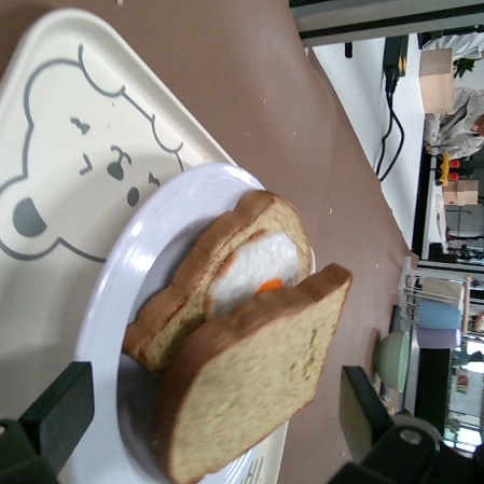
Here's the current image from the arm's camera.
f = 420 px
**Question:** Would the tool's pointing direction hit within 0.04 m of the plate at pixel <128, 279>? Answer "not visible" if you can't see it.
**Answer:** No

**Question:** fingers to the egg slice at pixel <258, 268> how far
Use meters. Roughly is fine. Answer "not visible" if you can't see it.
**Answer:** 0.10

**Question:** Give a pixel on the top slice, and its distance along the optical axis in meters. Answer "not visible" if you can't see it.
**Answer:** <252, 387>, 0.24 m

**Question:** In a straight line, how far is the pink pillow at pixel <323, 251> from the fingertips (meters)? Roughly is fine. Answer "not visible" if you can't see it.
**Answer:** not visible

